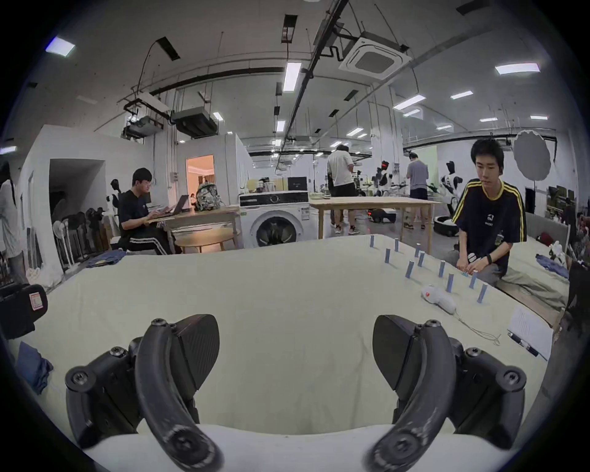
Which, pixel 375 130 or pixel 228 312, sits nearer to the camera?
pixel 228 312

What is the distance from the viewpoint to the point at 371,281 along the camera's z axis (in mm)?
550

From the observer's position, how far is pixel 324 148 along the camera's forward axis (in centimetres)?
748.0

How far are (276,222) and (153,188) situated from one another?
5.76m

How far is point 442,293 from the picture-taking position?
14.50 inches

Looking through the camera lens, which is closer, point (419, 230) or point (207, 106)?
point (419, 230)

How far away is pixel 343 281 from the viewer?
1.874 ft

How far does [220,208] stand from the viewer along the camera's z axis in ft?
5.13

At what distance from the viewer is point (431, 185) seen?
2.90 metres

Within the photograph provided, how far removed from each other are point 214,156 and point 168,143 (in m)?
1.81

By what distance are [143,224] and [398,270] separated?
206.4 cm

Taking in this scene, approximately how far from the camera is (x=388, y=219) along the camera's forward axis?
12.851 ft

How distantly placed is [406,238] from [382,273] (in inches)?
117.75

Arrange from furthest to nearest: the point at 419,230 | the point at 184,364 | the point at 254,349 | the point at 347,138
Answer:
the point at 347,138, the point at 419,230, the point at 254,349, the point at 184,364

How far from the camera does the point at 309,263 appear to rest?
72.6 cm

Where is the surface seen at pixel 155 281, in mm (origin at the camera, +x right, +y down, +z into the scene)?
(-583, 191, 562)

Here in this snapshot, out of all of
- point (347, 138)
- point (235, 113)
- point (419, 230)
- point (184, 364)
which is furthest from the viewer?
point (347, 138)

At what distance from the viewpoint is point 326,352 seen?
30.4 cm

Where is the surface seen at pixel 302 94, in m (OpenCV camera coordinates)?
(0.206, -3.985, 3.865)

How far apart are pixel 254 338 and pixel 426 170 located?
429.9cm

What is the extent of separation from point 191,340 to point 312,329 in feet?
1.15

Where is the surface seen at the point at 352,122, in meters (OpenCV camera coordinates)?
(2.650, -5.293, 6.726)

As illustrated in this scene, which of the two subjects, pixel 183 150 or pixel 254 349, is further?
pixel 183 150
